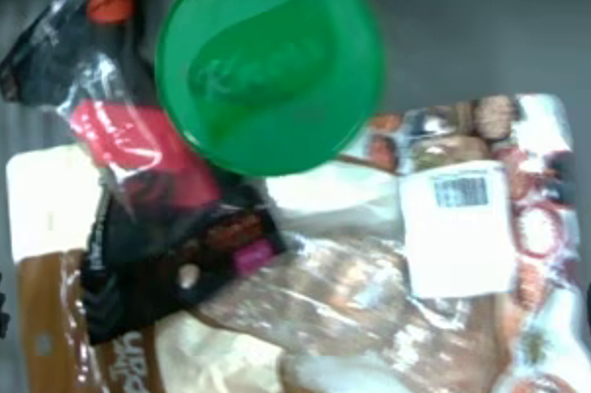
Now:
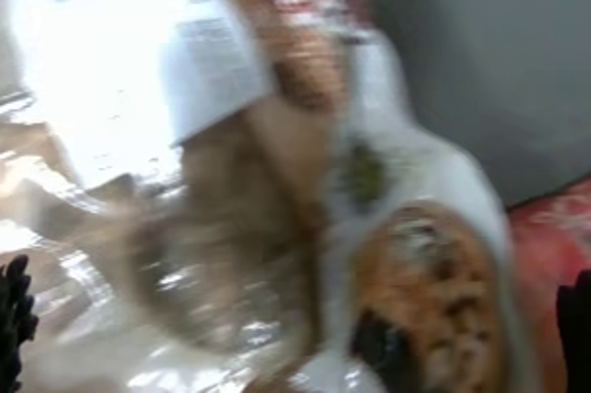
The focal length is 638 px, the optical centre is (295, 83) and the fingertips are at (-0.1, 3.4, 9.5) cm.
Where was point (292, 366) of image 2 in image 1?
out of view
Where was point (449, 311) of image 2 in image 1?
out of view
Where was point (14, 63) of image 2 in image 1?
[397, 222]
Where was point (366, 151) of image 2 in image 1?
[539, 337]
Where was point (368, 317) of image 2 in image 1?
out of view
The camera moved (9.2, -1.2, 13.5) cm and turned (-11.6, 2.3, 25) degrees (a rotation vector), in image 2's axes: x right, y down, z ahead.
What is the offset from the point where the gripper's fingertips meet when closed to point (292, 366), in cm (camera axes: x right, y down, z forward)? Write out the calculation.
In image 1: out of view, so can't triangulate
Depth by eye ~ 12.7 cm
Right of the camera = (x - centre x) * depth / focal length = (292 - 295) * 12.7 / 638 = -0.1 cm
Down from the camera = (y - centre y) * depth / focal length = (366 - 83) * 12.7 / 638 = 5.6 cm
From the fingertips = (right, down, depth) - fingertips = (-0.1, 5.6, 12.7) - (-0.1, 3.4, 9.5) = (0.0, 2.2, 3.2) cm
Between the fingers? no
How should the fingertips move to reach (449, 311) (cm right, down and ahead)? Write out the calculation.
In image 1: out of view, so can't triangulate
Depth by eye ~ 11.7 cm
Right of the camera = (x - centre x) * depth / focal length = (449 - 295) * 11.7 / 638 = 2.8 cm
Down from the camera = (y - centre y) * depth / focal length = (311 - 83) * 11.7 / 638 = 4.2 cm
From the fingertips = (right, down, depth) - fingertips = (2.8, 4.2, 11.7) - (-0.1, 3.4, 9.5) = (2.9, 0.8, 2.2) cm
Between the fingers? no
